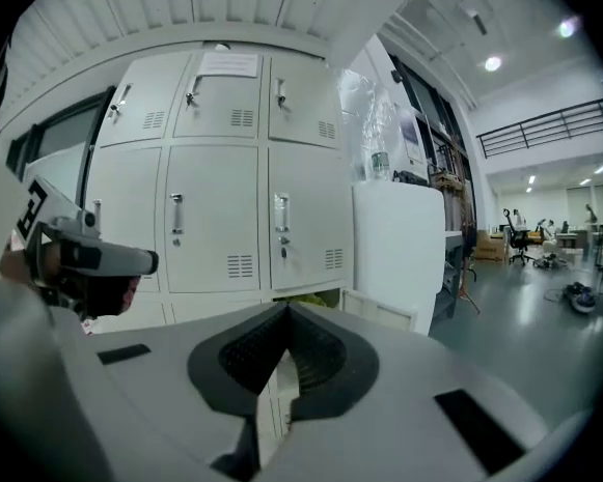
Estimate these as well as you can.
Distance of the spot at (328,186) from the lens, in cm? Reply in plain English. It's about 48.8 cm away.
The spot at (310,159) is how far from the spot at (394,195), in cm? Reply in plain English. roughly 32.9 cm
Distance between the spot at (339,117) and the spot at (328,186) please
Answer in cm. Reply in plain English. About 29.9 cm apart.
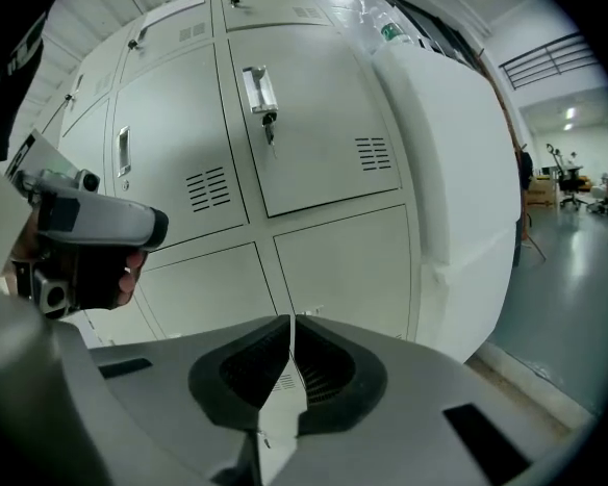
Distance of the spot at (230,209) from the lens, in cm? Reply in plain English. It's about 23.0 cm away.
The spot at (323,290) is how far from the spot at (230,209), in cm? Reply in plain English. roughly 21.2 cm
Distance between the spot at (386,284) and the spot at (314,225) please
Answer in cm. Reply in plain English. About 19.8 cm apart.
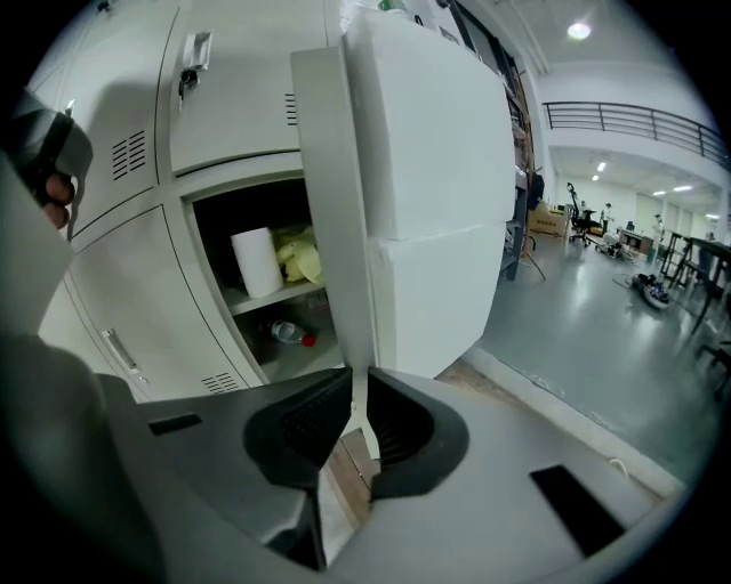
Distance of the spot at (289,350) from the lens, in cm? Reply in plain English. It's about 43.7 cm away.
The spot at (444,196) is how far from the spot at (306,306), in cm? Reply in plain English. roughly 56.4 cm
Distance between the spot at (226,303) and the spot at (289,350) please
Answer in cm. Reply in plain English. About 21.1 cm apart.
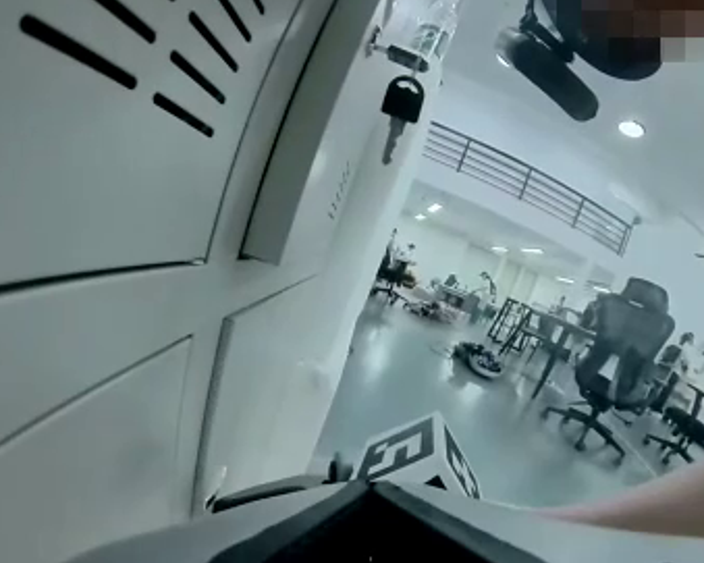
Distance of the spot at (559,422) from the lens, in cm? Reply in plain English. It's about 205.7 cm away.
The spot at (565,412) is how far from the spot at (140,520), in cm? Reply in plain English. roughly 280.7 cm
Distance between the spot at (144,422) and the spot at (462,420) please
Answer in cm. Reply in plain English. About 199.1 cm apart.
